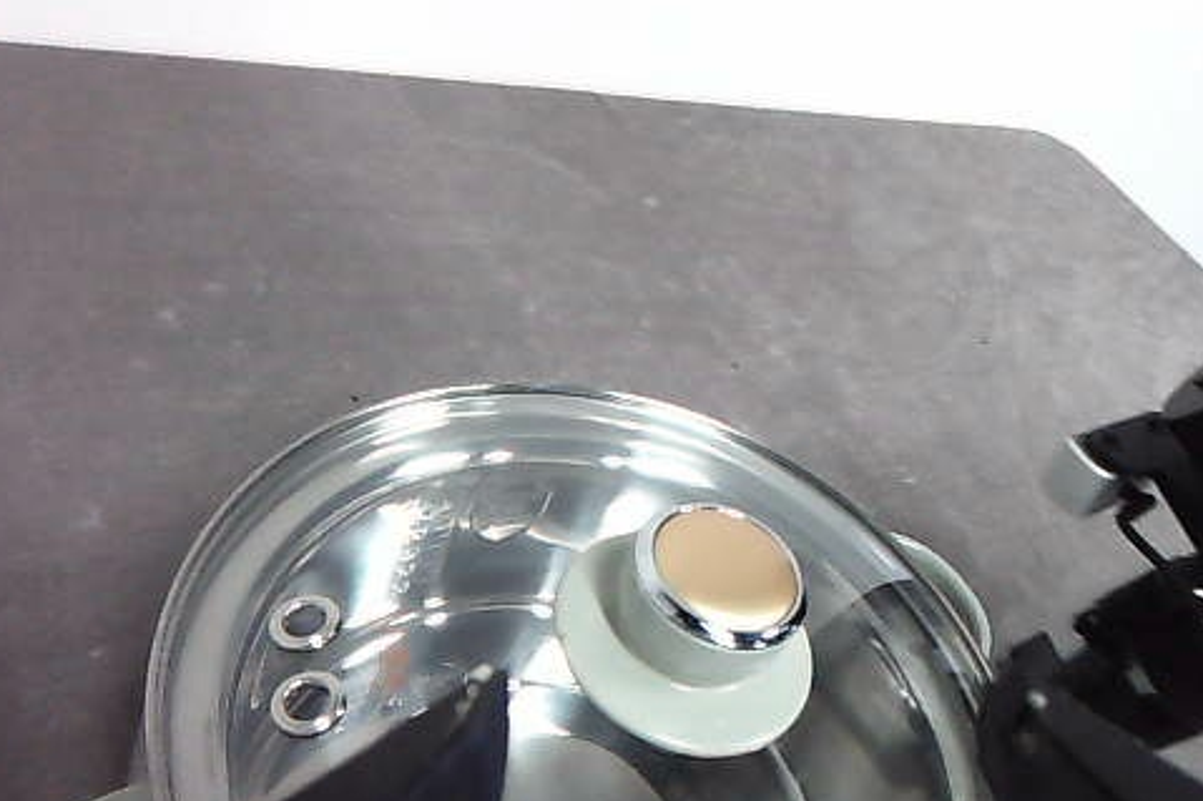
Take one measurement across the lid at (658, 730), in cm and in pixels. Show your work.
True size: about 23.6 cm
Edges: (146, 730), (970, 730)
Size in pixels = 970 - 146 = 824 px
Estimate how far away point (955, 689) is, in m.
0.37
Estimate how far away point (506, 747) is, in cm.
13.4
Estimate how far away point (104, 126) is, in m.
0.61
